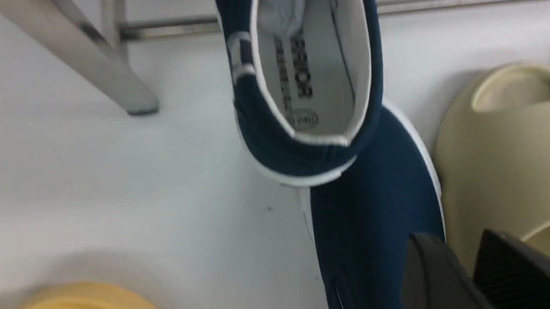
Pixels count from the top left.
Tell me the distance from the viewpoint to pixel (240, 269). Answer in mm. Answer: The camera sees pixel (240, 269) at a depth of 315 mm.
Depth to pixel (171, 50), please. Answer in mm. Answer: The range from the camera to pixel (171, 50) is 341 mm.
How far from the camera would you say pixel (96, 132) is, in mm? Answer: Seen from the camera, pixel (96, 132) lies at a depth of 327 mm.
